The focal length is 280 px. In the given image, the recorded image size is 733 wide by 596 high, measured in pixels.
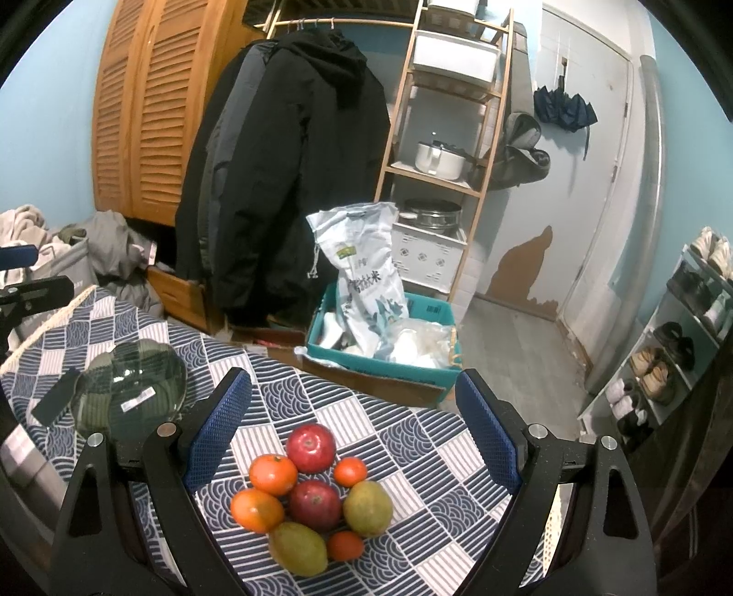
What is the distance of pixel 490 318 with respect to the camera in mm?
1487

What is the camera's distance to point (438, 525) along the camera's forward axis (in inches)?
11.51

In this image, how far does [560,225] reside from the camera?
1.297m

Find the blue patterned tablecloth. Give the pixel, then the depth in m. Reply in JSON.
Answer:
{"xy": [403, 440], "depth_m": 0.409}

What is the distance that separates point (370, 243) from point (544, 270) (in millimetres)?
1376

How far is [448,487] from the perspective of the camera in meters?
0.348

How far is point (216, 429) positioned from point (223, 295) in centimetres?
66.5

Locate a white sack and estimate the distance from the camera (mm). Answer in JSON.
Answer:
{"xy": [367, 280], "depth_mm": 668}

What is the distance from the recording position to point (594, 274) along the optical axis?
125.5 centimetres

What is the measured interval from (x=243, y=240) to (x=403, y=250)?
0.431 m

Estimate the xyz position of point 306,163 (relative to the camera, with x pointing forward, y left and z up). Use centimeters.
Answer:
(59.1, 11.1, 30.3)

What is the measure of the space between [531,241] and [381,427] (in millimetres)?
1490

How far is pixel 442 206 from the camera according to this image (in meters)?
0.862

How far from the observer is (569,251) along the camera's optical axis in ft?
4.410

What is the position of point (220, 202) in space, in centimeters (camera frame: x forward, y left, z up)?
(60.0, 32.2, 22.6)

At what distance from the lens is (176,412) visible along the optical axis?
36.4cm

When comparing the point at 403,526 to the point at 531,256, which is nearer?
the point at 403,526

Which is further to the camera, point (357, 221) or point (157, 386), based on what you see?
point (357, 221)

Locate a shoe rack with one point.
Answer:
(678, 344)

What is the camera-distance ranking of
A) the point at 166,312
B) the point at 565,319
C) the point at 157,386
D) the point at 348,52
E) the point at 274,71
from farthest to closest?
the point at 565,319
the point at 166,312
the point at 348,52
the point at 274,71
the point at 157,386
